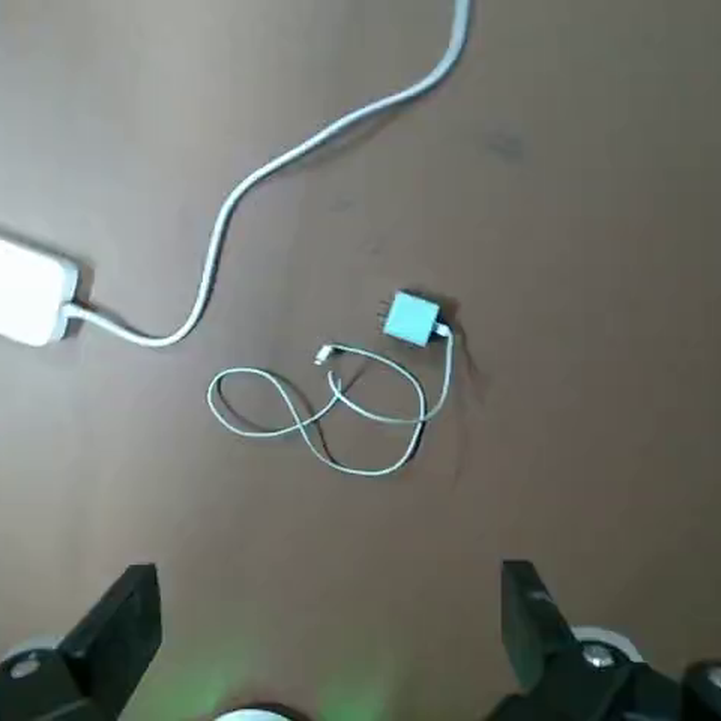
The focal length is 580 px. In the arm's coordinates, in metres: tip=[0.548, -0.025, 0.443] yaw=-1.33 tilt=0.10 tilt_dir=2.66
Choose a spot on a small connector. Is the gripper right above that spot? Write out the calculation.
Small connector: pixel (413, 323)
Where the gripper would land: (389, 333)
Offset right in the picture ≈ 0.025 m
Offset up in the picture ≈ 0.013 m
Picture right, in the arm's axes = (cos(yaw), sin(yaw)) = (cos(-1.33), sin(-1.33)) = (0.238, -0.971)
Picture up, in the arm's axes = (-sin(yaw), cos(yaw)) = (0.971, 0.238)
Move = offset right × picture right + offset up × picture up = 0.025 × (0.238, -0.971) + 0.013 × (0.971, 0.238) = (0.019, -0.021) m
Target = tip + move = (0.548, -0.025) + (0.019, -0.021) = (0.567, -0.046) m
Distance to move = √(0.019² + (-0.021)²) = 0.028 m
Lined up (within 0.02 m)? 0.028 ≥ 0.02, so no
